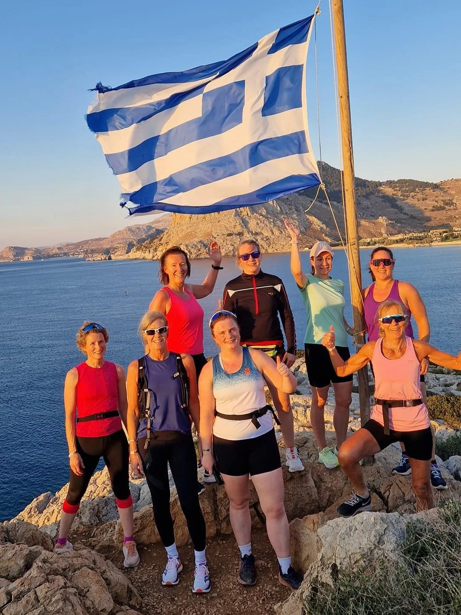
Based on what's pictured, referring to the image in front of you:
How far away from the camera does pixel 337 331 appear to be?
18.2 feet

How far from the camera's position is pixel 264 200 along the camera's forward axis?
6.53 m

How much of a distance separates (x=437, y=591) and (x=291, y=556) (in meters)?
1.92

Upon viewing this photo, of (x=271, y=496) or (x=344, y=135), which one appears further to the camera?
(x=344, y=135)

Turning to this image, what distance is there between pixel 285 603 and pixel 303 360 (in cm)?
2497

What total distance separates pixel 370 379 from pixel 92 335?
25549mm

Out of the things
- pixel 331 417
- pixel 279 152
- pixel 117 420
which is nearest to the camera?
pixel 117 420

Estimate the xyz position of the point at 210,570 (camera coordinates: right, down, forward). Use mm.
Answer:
(-194, 2580, 5298)

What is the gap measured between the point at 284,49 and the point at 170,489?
17.9ft

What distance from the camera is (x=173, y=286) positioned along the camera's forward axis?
541 centimetres

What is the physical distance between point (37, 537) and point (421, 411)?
3.97 metres

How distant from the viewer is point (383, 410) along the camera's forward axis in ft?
15.3

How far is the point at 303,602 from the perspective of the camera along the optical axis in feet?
12.9

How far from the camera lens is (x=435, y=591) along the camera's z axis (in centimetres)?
326

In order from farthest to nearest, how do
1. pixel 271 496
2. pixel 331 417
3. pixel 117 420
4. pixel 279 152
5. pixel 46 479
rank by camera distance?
pixel 46 479 > pixel 331 417 > pixel 279 152 > pixel 117 420 > pixel 271 496

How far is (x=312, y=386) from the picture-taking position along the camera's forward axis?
19.3ft

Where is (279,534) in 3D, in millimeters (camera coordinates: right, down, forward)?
(419, 1924, 4558)

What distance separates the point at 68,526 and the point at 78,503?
12.8 inches

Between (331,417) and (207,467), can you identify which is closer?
(207,467)

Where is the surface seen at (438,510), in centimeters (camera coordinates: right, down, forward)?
(167, 162, 432)

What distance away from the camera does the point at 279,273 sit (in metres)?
78.5

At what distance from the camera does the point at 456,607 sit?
3.03 metres

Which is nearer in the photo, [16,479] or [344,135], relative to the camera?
[344,135]
